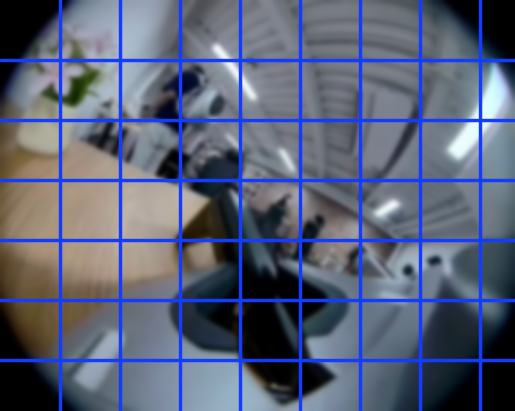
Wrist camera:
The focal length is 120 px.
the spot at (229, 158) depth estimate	1.20 meters
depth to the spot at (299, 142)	3.42 meters
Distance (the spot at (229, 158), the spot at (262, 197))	4.01 meters
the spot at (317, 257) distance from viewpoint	3.54 meters
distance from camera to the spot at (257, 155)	5.04 meters
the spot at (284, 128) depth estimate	3.17 meters
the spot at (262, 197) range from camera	5.17 meters
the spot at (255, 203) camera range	5.15 meters
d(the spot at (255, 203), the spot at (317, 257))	3.14 meters
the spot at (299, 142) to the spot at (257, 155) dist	2.06 meters
